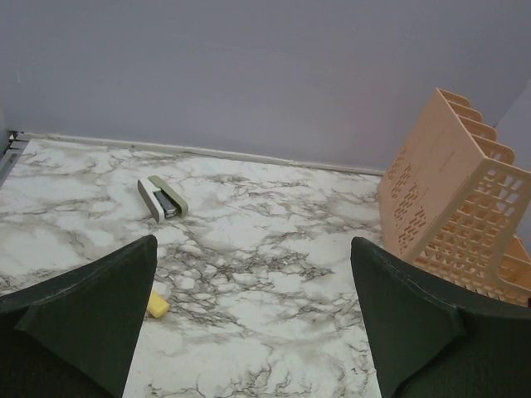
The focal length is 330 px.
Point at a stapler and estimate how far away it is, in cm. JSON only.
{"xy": [164, 203], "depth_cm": 56.2}
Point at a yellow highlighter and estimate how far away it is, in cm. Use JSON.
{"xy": [158, 306], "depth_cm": 42.2}
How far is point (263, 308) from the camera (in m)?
0.481
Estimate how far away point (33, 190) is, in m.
0.535
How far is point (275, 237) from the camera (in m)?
0.605
